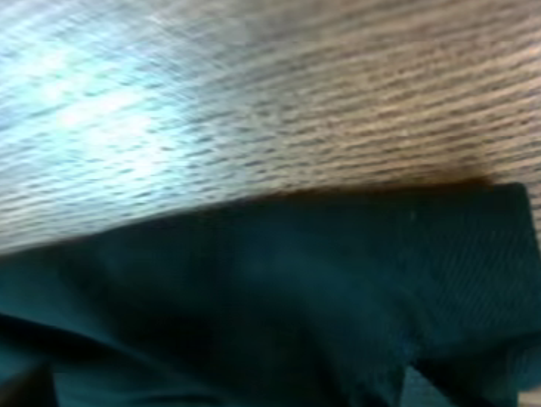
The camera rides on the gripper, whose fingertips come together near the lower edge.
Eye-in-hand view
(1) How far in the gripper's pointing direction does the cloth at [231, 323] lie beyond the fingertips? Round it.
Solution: 2 cm
